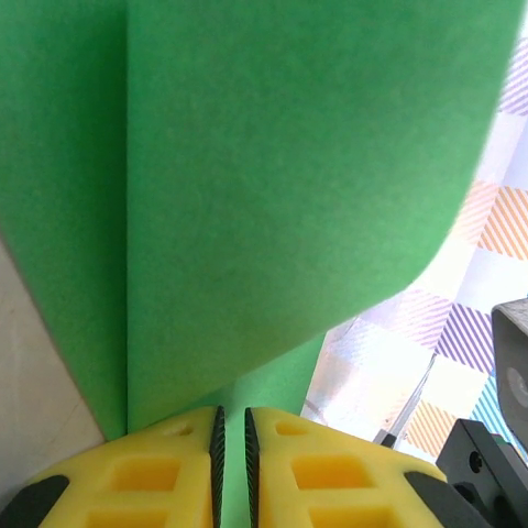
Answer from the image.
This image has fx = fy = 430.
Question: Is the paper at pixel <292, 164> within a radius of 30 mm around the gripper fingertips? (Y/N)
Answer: N

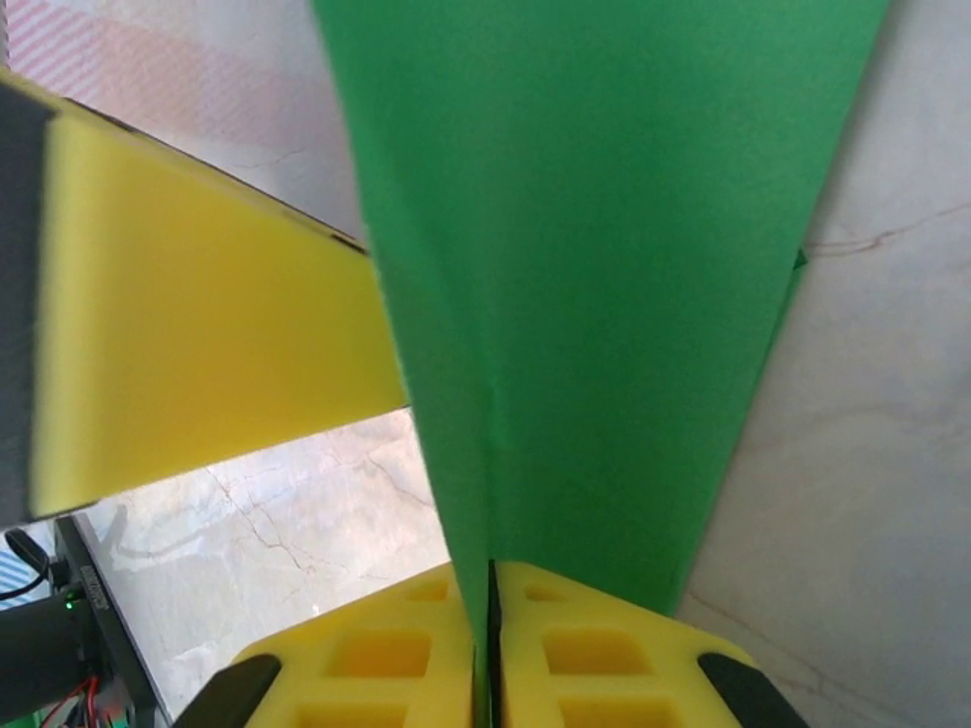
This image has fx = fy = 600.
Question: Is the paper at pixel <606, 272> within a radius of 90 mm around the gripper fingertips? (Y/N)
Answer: Y

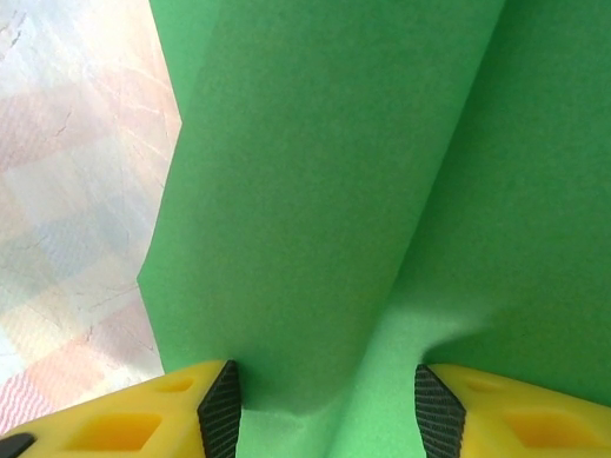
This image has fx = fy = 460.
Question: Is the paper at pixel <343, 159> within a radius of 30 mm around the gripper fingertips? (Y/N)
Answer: N

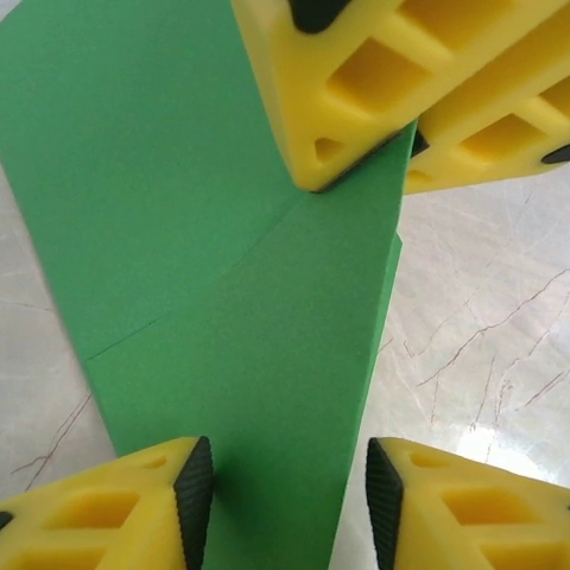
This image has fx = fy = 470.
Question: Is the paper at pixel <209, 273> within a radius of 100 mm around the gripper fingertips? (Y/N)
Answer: Y

